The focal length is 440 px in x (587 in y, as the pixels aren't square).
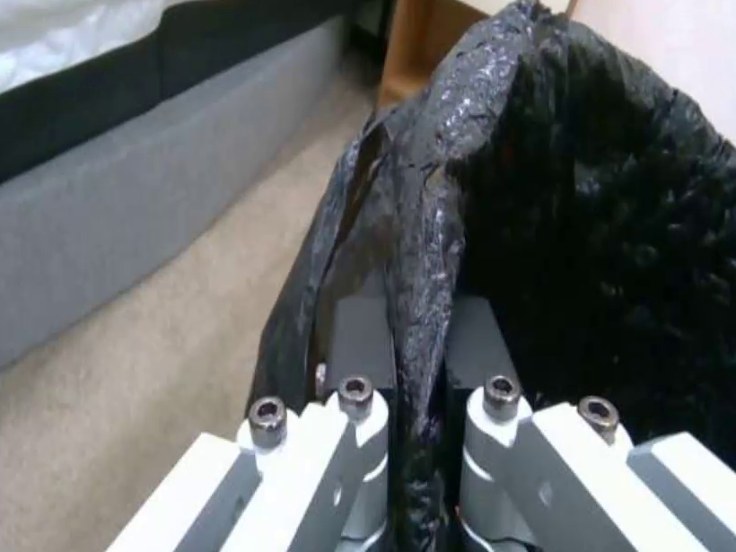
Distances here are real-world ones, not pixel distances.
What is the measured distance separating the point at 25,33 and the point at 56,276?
239mm

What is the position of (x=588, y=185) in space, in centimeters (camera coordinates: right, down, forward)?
(9.1, -2.8, 18.3)

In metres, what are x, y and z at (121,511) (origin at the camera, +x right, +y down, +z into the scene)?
(-0.272, 0.194, 0.477)

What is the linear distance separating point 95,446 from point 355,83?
101.2cm

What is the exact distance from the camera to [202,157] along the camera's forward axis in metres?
0.703

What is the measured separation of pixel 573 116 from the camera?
16.9 centimetres

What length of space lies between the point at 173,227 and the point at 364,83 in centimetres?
77.3

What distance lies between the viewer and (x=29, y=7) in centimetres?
37.9

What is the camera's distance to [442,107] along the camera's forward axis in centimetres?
13.6

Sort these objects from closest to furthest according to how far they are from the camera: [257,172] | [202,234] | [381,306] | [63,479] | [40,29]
1. [381,306]
2. [40,29]
3. [63,479]
4. [202,234]
5. [257,172]

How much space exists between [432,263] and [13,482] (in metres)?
0.561

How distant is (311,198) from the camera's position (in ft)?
2.979

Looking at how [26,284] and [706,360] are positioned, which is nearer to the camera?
[706,360]

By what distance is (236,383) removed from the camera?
0.605 meters

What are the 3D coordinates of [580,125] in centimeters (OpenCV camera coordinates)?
(8.2, -4.4, 17.1)

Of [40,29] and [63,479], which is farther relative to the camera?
[63,479]

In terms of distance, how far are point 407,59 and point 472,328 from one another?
1232mm

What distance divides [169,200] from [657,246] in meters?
0.645

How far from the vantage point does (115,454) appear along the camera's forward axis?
1.676 feet

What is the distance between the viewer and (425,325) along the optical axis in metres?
0.109

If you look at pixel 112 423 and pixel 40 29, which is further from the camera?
pixel 112 423

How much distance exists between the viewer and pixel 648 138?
174 millimetres

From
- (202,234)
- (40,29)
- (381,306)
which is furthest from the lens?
(202,234)
